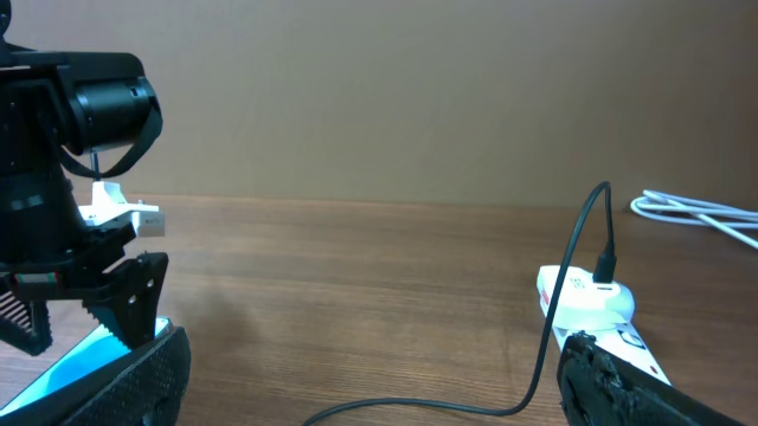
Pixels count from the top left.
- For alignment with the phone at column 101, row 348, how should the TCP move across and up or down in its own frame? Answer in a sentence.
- Shift 24.4 centimetres left and 17.9 centimetres down.
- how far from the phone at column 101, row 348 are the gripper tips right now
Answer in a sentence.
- It measures 35.4 centimetres.
